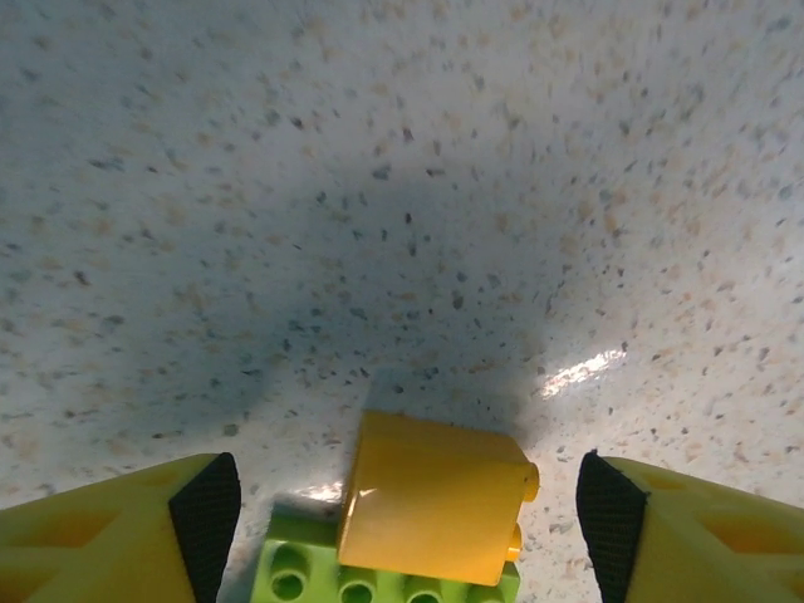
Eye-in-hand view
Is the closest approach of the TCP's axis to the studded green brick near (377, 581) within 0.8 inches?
No

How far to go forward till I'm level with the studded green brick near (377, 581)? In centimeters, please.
0.5 centimeters

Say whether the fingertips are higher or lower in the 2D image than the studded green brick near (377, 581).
Higher

